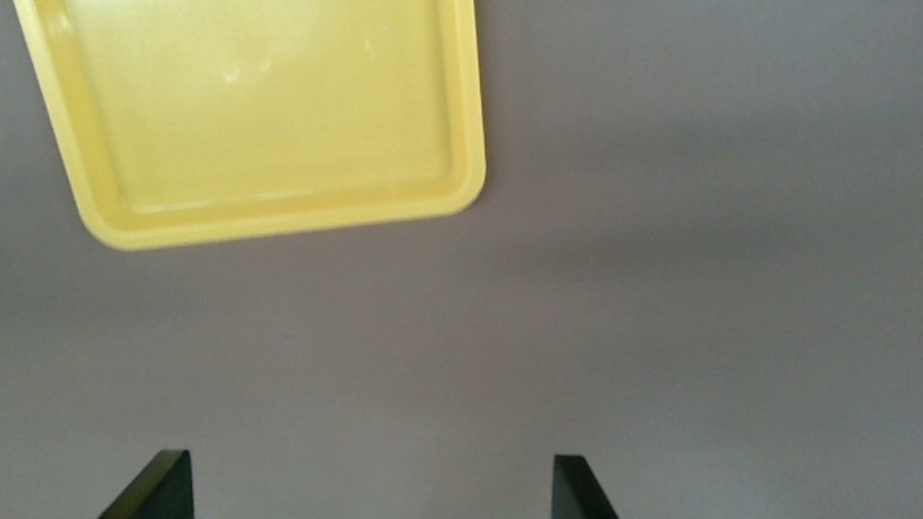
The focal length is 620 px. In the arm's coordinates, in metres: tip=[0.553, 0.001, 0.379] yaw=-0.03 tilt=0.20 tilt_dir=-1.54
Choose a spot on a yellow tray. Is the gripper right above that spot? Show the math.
Yellow tray: at (250, 67)
Spot straight below the gripper: (394, 172)
Error right in the image ~ -0.114 m
Error up in the image ~ 0.090 m
Image right, in the arm's axes = (cos(yaw), sin(yaw)) = (cos(-0.03), sin(-0.03)) = (1.000, -0.030)
Image up, in the arm's axes = (-sin(yaw), cos(yaw)) = (0.030, 1.000)
Move = error right * image right + error up * image up = -0.114 * (1.000, -0.030) + 0.090 * (0.030, 1.000) = (-0.111, 0.093) m
New position = tip + move = (0.553, 0.001) + (-0.111, 0.093) = (0.442, 0.094) m
Length of the move = sqrt((-0.111)**2 + 0.093**2) = 0.145 m
Lined up (within 0.02 m)? 0.145 >= 0.02, so no
